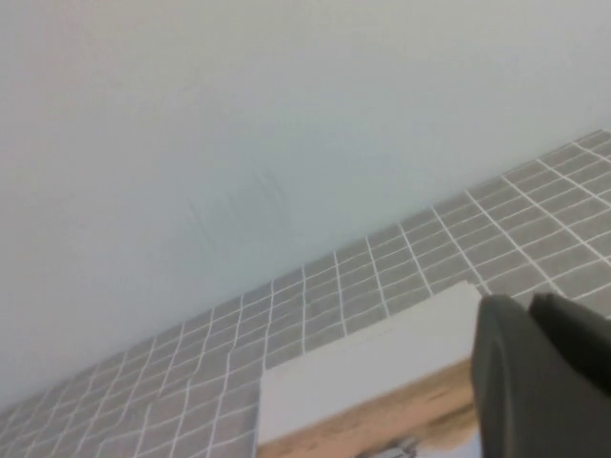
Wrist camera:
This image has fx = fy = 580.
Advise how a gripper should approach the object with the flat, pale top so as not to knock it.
Approach slowly and grip its edges gently.
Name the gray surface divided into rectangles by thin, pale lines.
A tiled surface
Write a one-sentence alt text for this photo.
A tilted view of an object with a flat pale top and a tan side in front of gray tiles and a plain pale wall.
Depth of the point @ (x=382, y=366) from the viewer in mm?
about 475 mm
